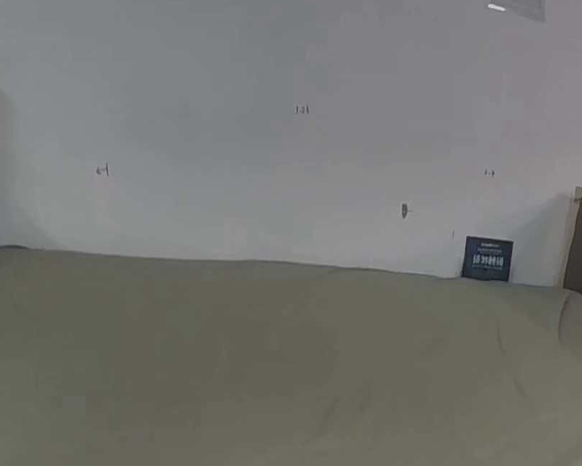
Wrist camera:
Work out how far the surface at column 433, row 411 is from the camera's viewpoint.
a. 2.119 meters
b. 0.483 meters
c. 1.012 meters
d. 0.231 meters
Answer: b.
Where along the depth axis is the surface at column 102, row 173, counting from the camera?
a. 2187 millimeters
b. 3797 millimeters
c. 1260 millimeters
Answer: c.
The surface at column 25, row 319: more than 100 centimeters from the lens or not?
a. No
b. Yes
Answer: a.
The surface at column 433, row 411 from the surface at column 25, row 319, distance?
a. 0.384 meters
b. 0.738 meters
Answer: b.
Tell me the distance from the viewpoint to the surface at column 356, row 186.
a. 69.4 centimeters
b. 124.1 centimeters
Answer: b.
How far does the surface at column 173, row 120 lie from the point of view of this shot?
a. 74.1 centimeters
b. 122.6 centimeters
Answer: b.
